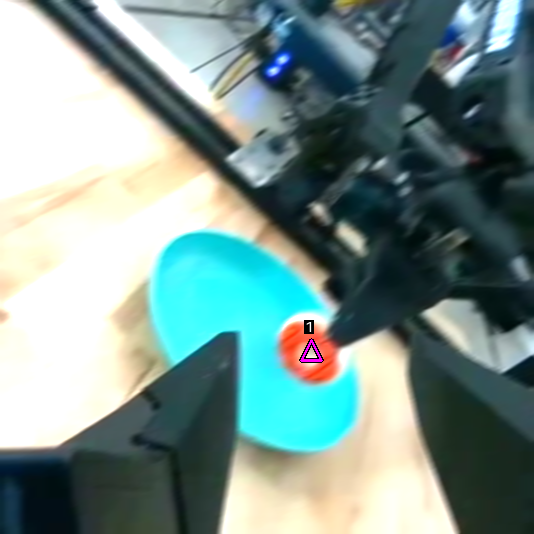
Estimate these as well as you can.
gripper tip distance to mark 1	219 millimetres
